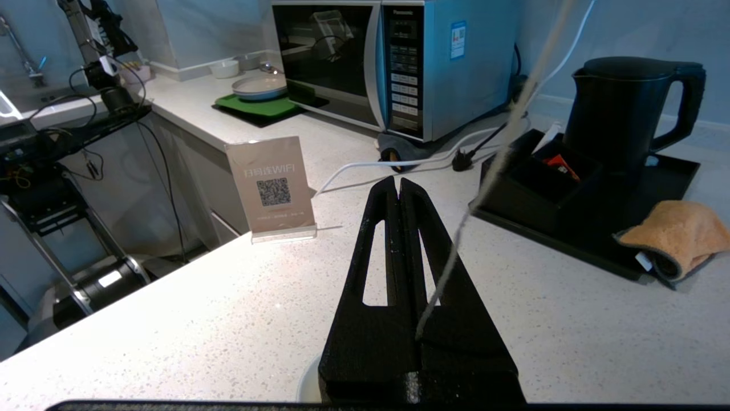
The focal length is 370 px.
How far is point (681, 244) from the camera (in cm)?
43.3
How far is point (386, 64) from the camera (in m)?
0.717
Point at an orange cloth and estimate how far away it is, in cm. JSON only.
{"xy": [679, 234], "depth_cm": 44.1}
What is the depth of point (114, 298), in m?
1.081
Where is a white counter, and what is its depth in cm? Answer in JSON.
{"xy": [171, 326], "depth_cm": 44.9}
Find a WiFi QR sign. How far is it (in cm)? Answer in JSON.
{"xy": [272, 189], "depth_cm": 54.4}
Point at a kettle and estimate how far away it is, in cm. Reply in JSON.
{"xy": [621, 114], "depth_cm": 54.7}
